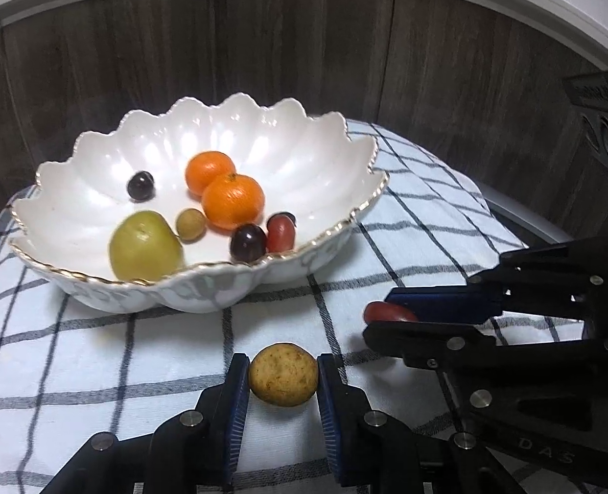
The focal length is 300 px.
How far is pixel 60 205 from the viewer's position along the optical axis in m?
0.19

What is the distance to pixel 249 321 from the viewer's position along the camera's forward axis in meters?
0.17

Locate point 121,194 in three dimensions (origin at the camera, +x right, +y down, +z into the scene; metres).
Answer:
(-0.173, -0.056, 0.248)

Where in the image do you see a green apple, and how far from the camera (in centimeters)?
(146, 245), 15.1 centimeters

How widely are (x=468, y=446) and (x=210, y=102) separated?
29.32 inches

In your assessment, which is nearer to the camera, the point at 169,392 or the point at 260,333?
the point at 169,392

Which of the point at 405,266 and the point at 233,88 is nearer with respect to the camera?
the point at 405,266

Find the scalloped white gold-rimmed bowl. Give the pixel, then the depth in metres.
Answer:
(325, 149), 0.268 metres

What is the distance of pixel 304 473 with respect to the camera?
4.28 inches

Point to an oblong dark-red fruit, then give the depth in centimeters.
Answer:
(389,313), 13.8 centimeters

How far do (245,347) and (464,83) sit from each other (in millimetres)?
489

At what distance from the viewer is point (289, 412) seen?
0.433ft

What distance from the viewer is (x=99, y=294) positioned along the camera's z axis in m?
0.11

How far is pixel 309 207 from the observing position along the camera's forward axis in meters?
0.24

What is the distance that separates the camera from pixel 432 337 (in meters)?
0.11

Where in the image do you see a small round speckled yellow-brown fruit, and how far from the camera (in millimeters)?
(284, 372), 103 millimeters

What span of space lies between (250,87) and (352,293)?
0.56 metres

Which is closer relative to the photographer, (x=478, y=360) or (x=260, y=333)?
(x=478, y=360)

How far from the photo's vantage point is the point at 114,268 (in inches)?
5.85

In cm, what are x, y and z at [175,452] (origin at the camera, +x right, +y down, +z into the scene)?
(-3.2, 5.1, 5.7)

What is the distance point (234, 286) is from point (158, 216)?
0.08 meters
